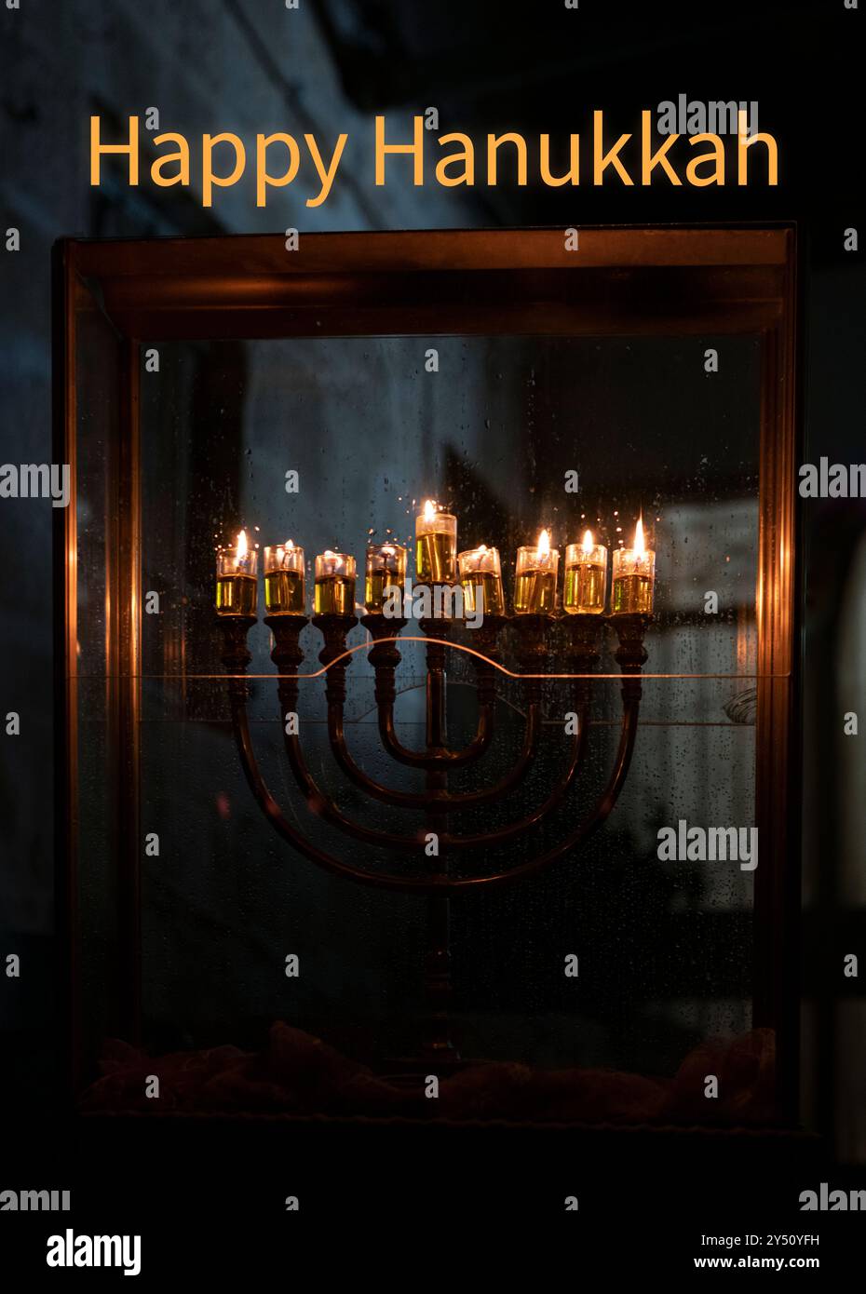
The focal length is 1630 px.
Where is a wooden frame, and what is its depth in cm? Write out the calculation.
Location: (430, 304)
Opposite edges: (55, 460), (792, 473)
Span in pixels = sqrt((792 - 55)^2 + (473 - 460)^2) = 737 px
Actual span: about 42.2 cm
Distance = focal length * actual span / span in pixels = 1630 * 42.2 / 737 = 93.3 cm
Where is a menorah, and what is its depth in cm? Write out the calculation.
Location: (439, 753)
Opposite edges: (261, 803), (637, 699)
Span in pixels = sqrt((637 - 261)^2 + (803 - 699)^2) = 390 px
Actual span: about 22.1 cm
Distance = focal length * actual span / span in pixels = 1630 * 22.1 / 390 = 92.4 cm
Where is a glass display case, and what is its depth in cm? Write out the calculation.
Location: (430, 732)
Opposite edges: (424, 233), (437, 1113)
Span in pixels = sqrt((437 - 424)^2 + (1113 - 233)^2) = 880 px
Actual span: about 52.5 cm
Distance = focal length * actual span / span in pixels = 1630 * 52.5 / 880 = 97.2 cm
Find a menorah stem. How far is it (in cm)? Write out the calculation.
Location: (438, 906)
Opposite edges: (434, 626), (438, 1061)
Span in pixels = sqrt((438 - 434)^2 + (1061 - 626)^2) = 435 px
Actual span: about 25.2 cm
Distance = focal length * actual span / span in pixels = 1630 * 25.2 / 435 = 94.4 cm
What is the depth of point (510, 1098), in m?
0.872
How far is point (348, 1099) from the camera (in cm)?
87.7
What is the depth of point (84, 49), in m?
1.049
